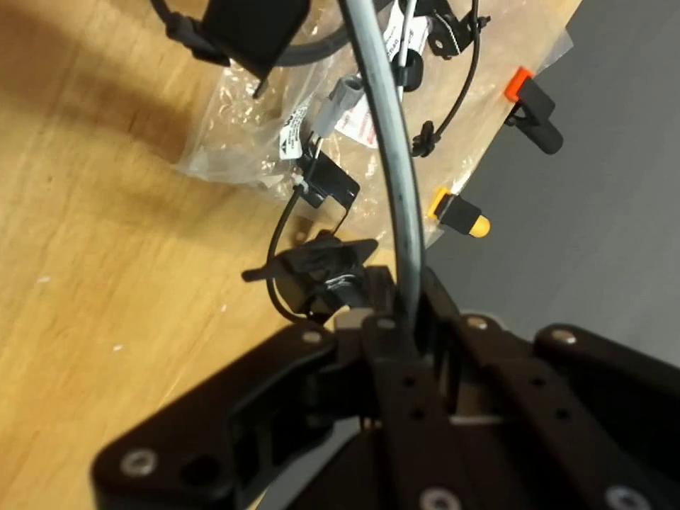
lens-to-black-and-red clamp at pixel (535, 114) distance: 0.470 meters.
camera depth of the point at (511, 72): 0.479 meters.
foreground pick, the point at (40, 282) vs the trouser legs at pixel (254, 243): No trouser legs in this image.
estimated depth of the point at (229, 183): 0.315 meters.
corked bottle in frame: No.
range to the black-and-yellow clamp at pixel (460, 214): 0.472 meters.
